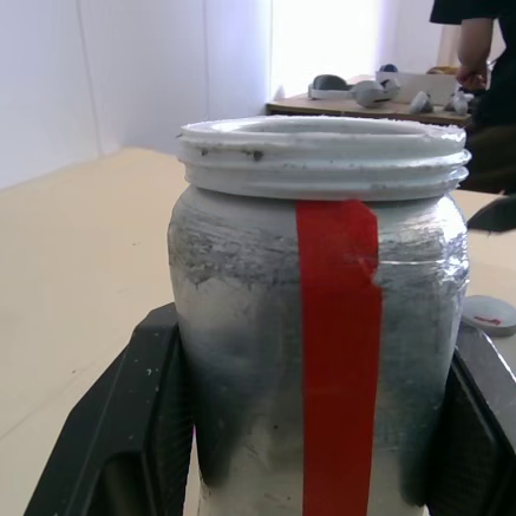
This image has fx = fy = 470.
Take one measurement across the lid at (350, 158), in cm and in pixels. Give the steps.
Physical span ≈ 4.0 cm
Edge pixels: (180, 158), (469, 158)
Span in the image = 469 − 180 = 289 px
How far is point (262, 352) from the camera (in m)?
0.062
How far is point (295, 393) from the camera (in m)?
0.062
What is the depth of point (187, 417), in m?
0.078
